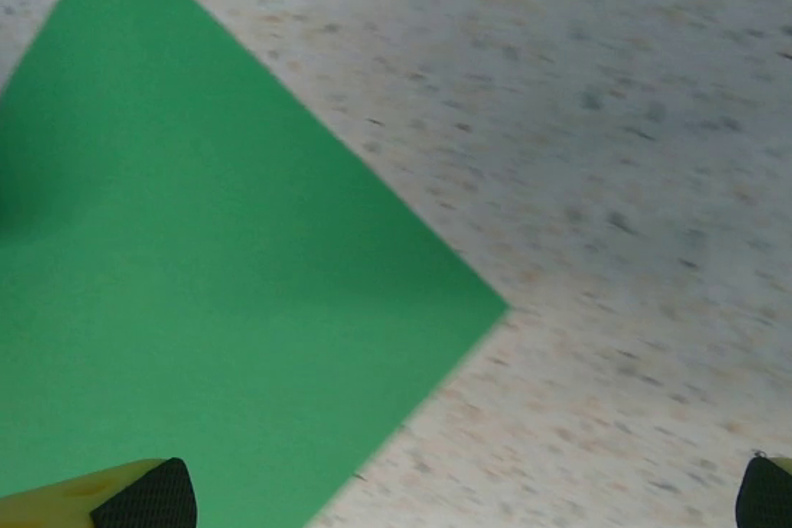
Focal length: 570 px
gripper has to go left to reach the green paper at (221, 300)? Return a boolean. true
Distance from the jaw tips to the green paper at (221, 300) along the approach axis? 9.1 cm
